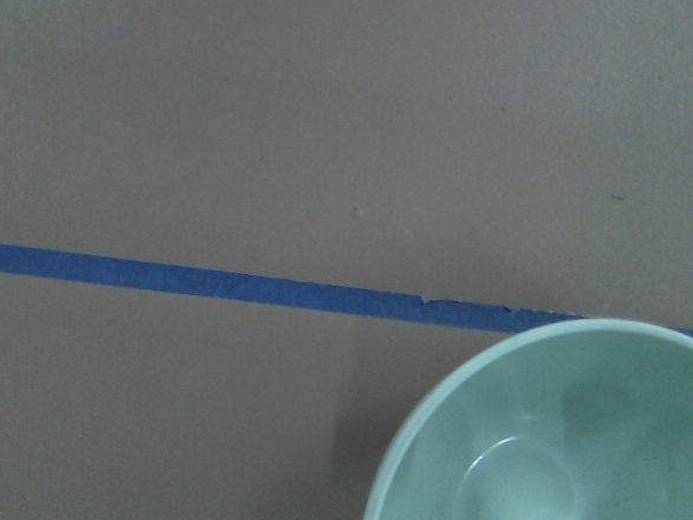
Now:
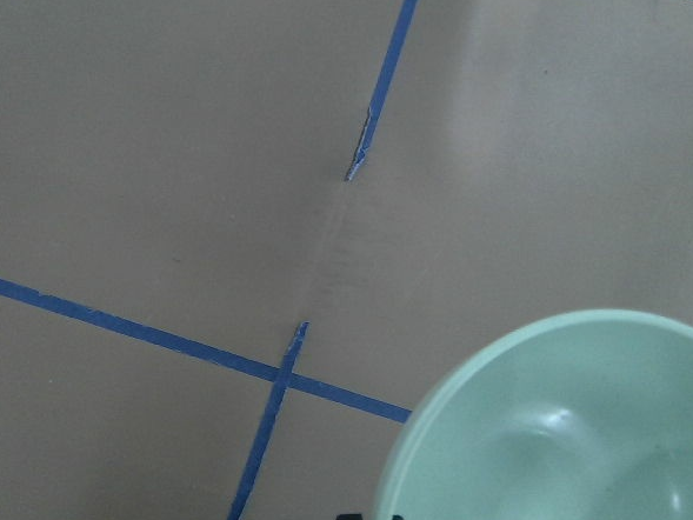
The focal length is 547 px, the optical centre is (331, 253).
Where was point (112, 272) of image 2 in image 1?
[530, 238]
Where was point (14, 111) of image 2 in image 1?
[297, 1]
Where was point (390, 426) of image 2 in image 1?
out of view
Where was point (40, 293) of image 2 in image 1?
[426, 299]
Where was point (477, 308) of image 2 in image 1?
out of view
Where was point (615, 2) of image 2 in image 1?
out of view
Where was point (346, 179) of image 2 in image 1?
out of view
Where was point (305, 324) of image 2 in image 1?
out of view
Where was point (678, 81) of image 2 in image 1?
out of view
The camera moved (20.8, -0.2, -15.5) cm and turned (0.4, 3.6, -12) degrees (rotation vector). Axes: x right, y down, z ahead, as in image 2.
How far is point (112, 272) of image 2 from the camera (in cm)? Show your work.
Same point in image 1: (530, 238)
Lens distortion: small
With the camera's turn undone = (530, 238) rotated by (-0.4, -3.6, 12) degrees = (491, 279)
Disparity in x = 491 - 112 = 379 px
Pixels from centre = 491 - 331 = 160 px
Depth = (focal length * move right - pixels from centre * move ahead) / disparity = (547 * 20.8 - 160 * (-15.5)) / 379 = (11377.6 - (-2480)) / 379 = 13857.6 / 379 = 36.6 cm
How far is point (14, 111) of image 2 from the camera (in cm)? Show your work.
Same point in image 1: (297, 1)
Lens distortion: small
With the camera's turn undone = (297, 1) rotated by (-0.4, -3.6, 12) degrees = (316, 0)
Disparity in x = 316 - 14 = 302 px
Pixels from centre = 316 - 331 = -15 px
Depth = (focal length * move right - pixels from centre * move ahead) / disparity = (547 * 20.8 - (-15) * (-15.5)) / 302 = (11377.6 - 232.5) / 302 = 11145.1 / 302 = 36.9 cm
